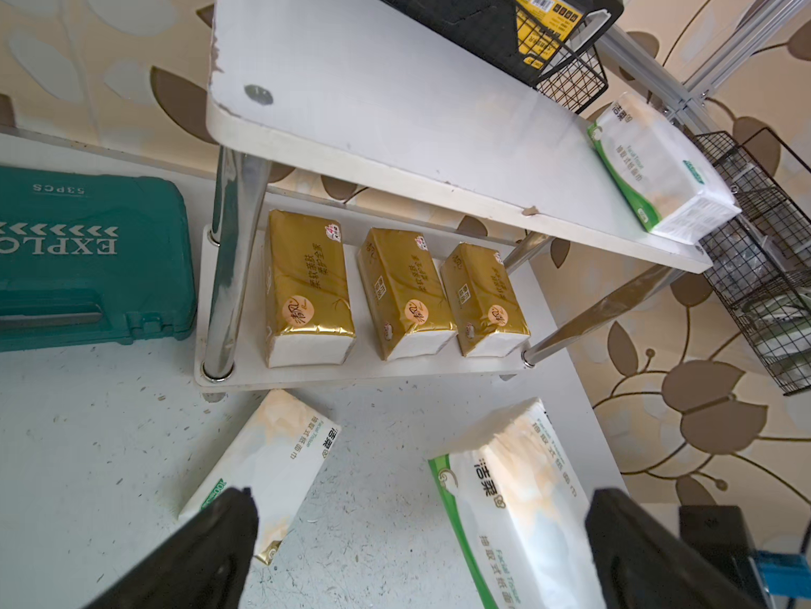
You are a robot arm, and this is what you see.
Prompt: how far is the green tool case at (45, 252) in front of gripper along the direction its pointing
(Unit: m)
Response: 0.262 metres

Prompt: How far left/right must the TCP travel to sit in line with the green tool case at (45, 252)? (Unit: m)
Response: Left 0.363 metres

